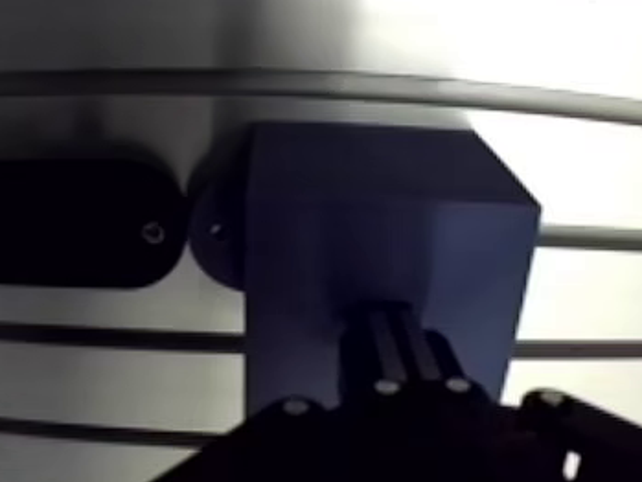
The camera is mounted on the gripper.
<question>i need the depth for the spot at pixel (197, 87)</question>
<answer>9.1 inches.</answer>
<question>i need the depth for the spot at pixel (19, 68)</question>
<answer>8.6 inches.</answer>
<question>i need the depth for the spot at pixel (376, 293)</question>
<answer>7.0 inches.</answer>
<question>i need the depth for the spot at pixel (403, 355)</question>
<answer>6.0 inches.</answer>
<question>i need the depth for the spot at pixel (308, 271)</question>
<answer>6.9 inches.</answer>
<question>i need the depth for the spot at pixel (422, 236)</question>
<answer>6.9 inches.</answer>
